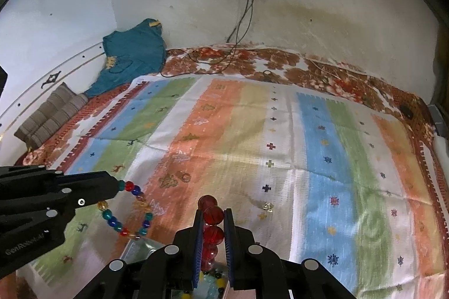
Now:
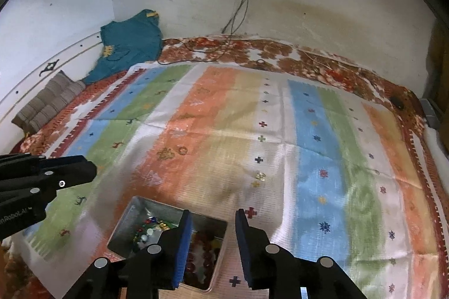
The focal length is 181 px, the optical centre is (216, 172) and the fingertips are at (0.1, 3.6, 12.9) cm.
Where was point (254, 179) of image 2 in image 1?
[261, 211]
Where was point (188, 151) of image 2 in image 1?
[191, 178]
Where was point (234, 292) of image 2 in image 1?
out of view
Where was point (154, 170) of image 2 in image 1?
[155, 200]
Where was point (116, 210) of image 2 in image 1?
[117, 241]
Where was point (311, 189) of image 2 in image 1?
[320, 219]
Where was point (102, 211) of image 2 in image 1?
[104, 241]
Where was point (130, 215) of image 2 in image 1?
[131, 253]
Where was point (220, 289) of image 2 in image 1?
out of view
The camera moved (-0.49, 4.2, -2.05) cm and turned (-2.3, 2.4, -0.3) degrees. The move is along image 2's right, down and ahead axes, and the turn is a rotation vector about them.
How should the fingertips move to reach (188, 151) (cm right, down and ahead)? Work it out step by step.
Same point in image 1: (191, 178)
Lens distortion: small
Without the rotation = (191, 178) rotated by (2.3, -2.4, 0.3) degrees = (183, 171)
Parallax in y = 171 - 151 = 20 px
Pixels from centre = 171 - 172 = -1 px
Depth = (focal length * move down - pixels from centre * move ahead) / parallax = (181 * 4.2 - (-1) * (-2.05)) / 20 = (760.2 - 2.05) / 20 = 758.15 / 20 = 37.9 cm
Right of the camera: about -6.0 cm
Down from the camera: about -4.5 cm
Offset = (right, down, depth) - fingertips = (-6.0, -4.5, 37.9) - (0.1, 3.6, 12.9) = (-6.1, -8.1, 25.0) cm
Is that point where the fingertips would close? no
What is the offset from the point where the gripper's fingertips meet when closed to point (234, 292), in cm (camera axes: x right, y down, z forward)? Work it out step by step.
Same point in image 1: out of view, so can't triangulate
Estimated depth: about 20.3 cm
Right of the camera: about 2.4 cm
Down from the camera: about 16.1 cm
Offset = (right, down, depth) - fingertips = (2.4, 16.1, 20.3) - (0.1, 3.6, 12.9) = (2.3, 12.5, 7.4) cm
Is that point where the fingertips would close? no
